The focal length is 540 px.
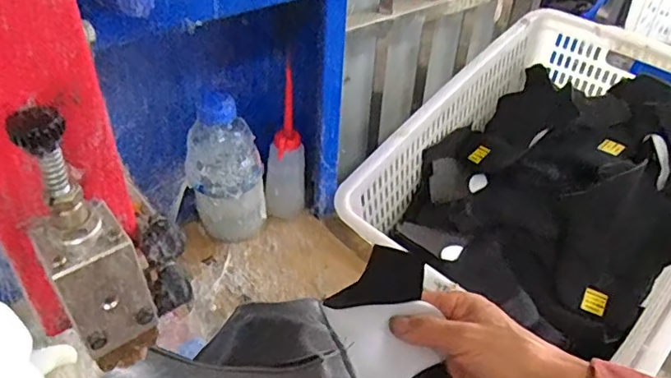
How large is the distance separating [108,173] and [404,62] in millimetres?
718

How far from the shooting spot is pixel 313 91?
24.46 inches

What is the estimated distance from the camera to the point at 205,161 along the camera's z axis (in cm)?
59.2

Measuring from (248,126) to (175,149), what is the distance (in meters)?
0.091

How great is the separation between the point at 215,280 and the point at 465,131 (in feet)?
1.624

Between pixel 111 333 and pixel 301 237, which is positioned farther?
pixel 301 237

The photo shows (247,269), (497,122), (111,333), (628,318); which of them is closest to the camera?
(111,333)

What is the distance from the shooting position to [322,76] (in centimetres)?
60.4

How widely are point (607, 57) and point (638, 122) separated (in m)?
0.128

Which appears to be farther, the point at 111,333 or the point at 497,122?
the point at 497,122

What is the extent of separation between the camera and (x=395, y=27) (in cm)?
82.5

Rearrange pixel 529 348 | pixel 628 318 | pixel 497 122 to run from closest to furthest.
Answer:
pixel 529 348 → pixel 628 318 → pixel 497 122

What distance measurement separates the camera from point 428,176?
846 millimetres

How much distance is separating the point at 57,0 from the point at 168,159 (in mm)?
447

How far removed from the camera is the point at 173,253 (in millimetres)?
273

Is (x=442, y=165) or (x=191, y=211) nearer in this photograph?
(x=191, y=211)

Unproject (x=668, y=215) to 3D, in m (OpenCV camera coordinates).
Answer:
(0.467, 0.037, 0.762)

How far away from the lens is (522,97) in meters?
0.940

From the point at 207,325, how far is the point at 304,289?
112 mm

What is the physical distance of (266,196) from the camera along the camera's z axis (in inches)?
26.56

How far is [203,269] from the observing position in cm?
63.0

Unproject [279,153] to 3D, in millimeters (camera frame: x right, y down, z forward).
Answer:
(-68, -43, 658)

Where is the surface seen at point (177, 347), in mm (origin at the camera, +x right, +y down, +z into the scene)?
(-161, 161, 553)
